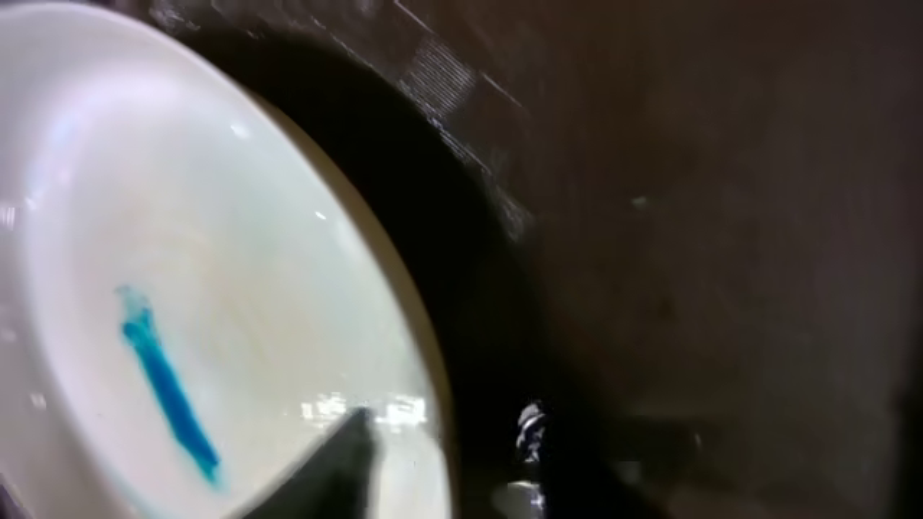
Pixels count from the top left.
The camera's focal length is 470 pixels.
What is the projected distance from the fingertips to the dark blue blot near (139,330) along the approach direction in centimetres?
About 4.5 centimetres
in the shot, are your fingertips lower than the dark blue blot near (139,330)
Yes
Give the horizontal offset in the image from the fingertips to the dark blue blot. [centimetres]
9.6 centimetres to the left
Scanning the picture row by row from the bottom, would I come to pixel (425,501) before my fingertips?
Yes
